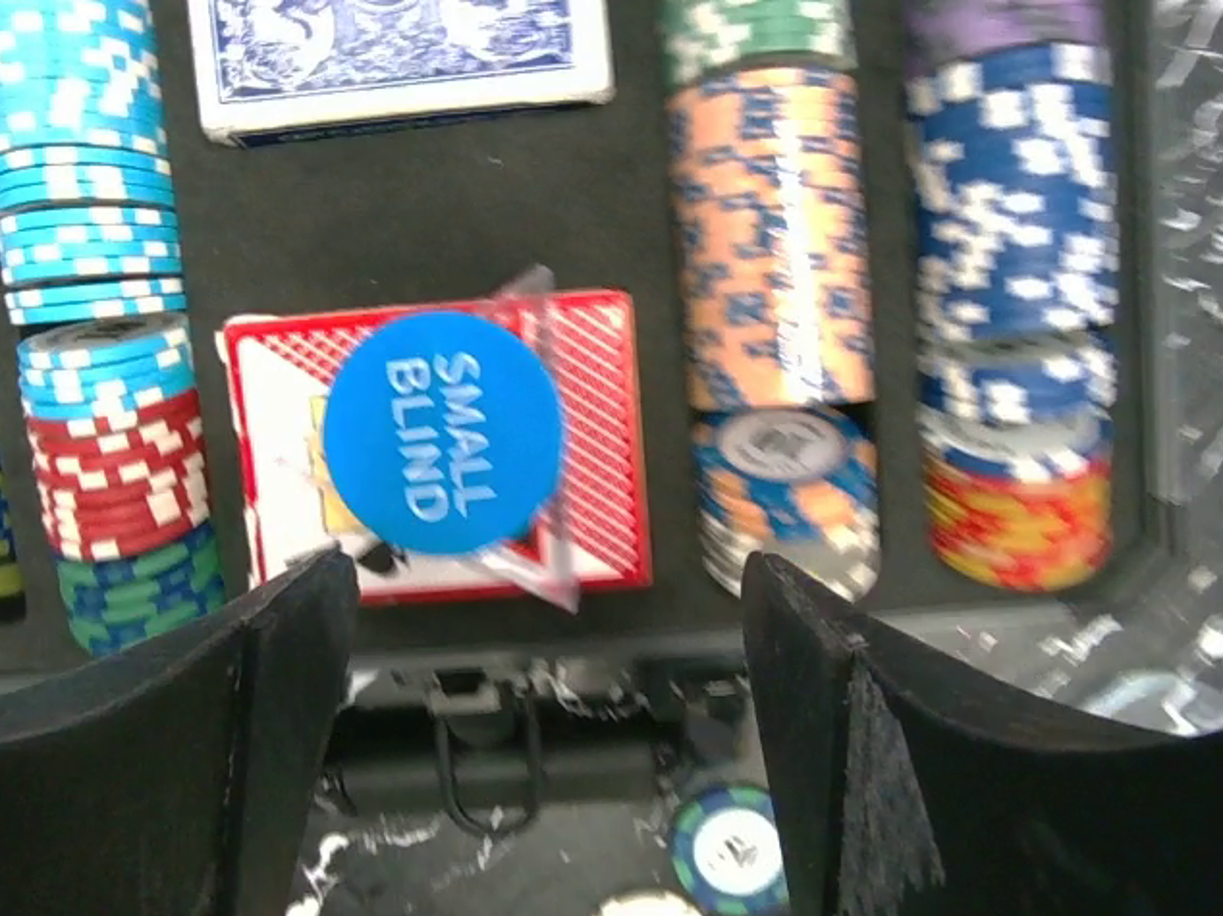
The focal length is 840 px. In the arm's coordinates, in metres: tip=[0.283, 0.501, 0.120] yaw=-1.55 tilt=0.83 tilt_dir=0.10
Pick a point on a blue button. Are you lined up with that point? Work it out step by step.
Blue button: pixel (440, 409)
Spot straight below the gripper: (561, 546)
Offset right in the image ≈ -0.022 m
Offset up in the image ≈ 0.029 m
Image right, in the arm's axes = (cos(yaw), sin(yaw)) = (cos(-1.55), sin(-1.55)) = (0.021, -1.000)
Image up, in the arm's axes = (-sin(yaw), cos(yaw)) = (1.000, 0.021)
Move = offset right × image right + offset up × image up = -0.022 × (0.021, -1.000) + 0.029 × (1.000, 0.021) = (0.029, 0.023) m
New position = tip + move = (0.283, 0.501) + (0.029, 0.023) = (0.312, 0.524) m
Length of the move = √(0.029² + 0.023²) = 0.037 m
Lined up (within 0.02 m)? 0.037 ≥ 0.02, so no
